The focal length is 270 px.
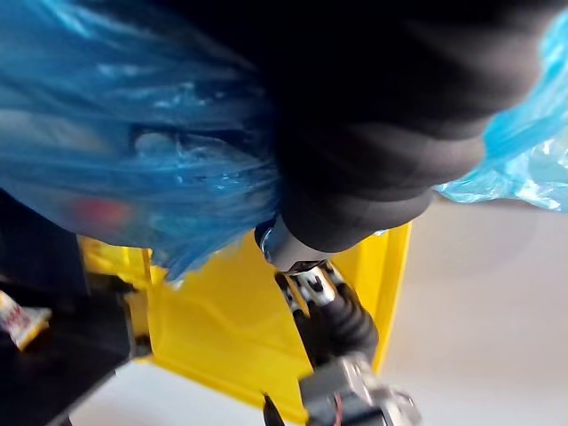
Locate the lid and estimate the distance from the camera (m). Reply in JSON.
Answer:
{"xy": [222, 327], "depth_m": 0.360}

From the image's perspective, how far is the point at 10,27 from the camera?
59 millimetres

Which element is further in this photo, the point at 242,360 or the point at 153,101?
the point at 242,360

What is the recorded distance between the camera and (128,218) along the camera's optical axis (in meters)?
0.108

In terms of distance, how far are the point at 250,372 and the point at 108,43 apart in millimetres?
390

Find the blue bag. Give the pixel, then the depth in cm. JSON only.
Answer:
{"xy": [133, 133], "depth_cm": 8.0}

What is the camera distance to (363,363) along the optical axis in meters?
0.178

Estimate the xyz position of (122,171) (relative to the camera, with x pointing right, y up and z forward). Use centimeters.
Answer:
(-5.5, 1.6, 8.8)

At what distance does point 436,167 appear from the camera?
0.062 m

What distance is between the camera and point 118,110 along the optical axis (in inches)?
2.96

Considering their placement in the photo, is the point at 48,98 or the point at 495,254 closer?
the point at 48,98

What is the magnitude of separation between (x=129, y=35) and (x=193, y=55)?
0.014m

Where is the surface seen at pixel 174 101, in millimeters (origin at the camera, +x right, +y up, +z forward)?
(-32, 32, 72)

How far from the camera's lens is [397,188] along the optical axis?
0.067 metres

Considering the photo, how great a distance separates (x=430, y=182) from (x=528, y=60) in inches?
1.12

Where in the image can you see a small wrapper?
(19,319)

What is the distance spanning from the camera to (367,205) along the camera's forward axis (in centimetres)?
7.4

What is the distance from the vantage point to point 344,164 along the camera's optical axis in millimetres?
60

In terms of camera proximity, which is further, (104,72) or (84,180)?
(84,180)
